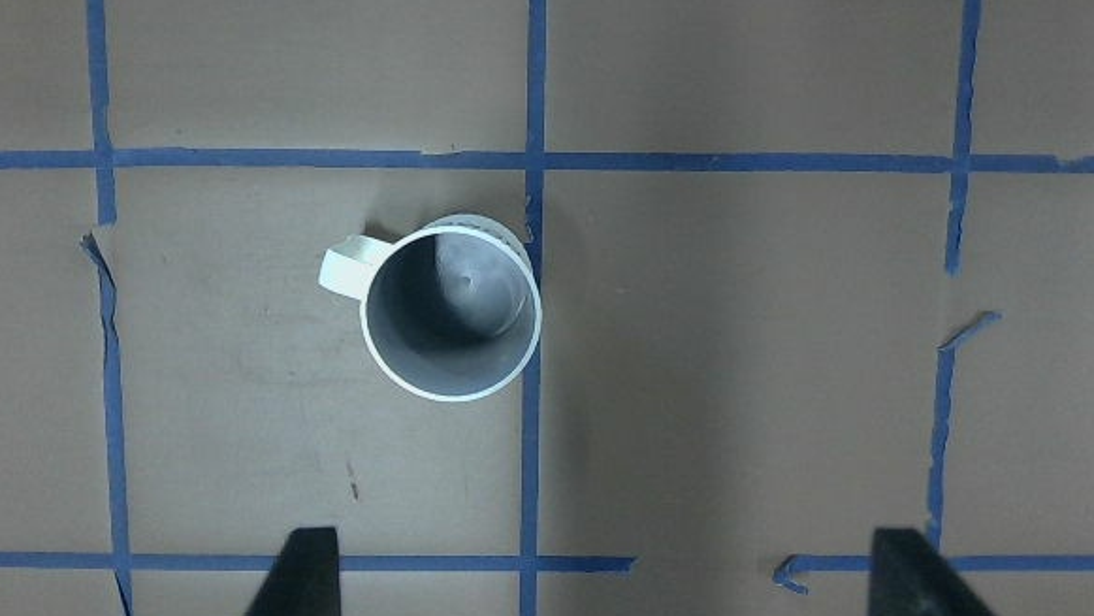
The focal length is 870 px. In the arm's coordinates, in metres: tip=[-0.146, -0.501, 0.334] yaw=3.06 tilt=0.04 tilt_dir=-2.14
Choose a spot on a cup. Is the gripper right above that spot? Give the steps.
Cup: at (447, 298)
Where the gripper would land: (545, 294)
Offset right in the image: about -0.056 m
Offset up in the image: about -0.001 m
Image right, in the arm's axes = (cos(yaw), sin(yaw)) = (cos(3.06), sin(3.06)) = (-0.997, 0.082)
Image up, in the arm's axes = (-sin(yaw), cos(yaw)) = (-0.082, -0.997)
Move = offset right * image right + offset up * image up = -0.056 * (-0.997, 0.082) + (-0.001) * (-0.082, -0.997) = (0.056, -0.004) m
Goal = tip + move = (-0.146, -0.501) + (0.056, -0.004) = (-0.090, -0.505) m
Length of the move = sqrt(0.056^2 + (-0.004)^2) = 0.056 m
Lined up (within 0.02 m)? 0.056 >= 0.02, so no
